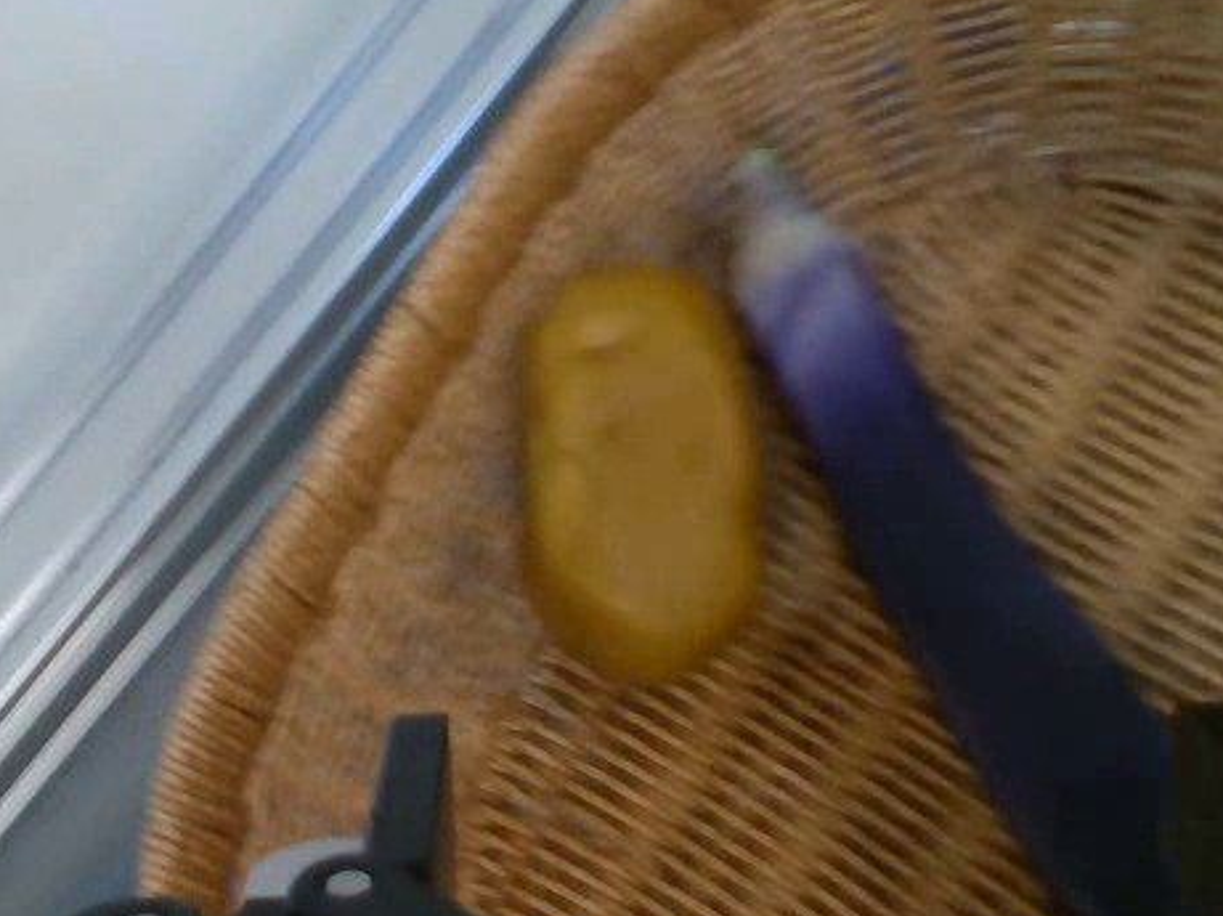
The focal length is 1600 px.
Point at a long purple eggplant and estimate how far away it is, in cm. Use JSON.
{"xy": [1065, 744], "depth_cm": 31.5}
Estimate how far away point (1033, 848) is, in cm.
31.4
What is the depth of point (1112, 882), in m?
0.304
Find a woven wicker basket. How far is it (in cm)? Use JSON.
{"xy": [1051, 67], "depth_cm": 35.4}
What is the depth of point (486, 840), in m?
0.374
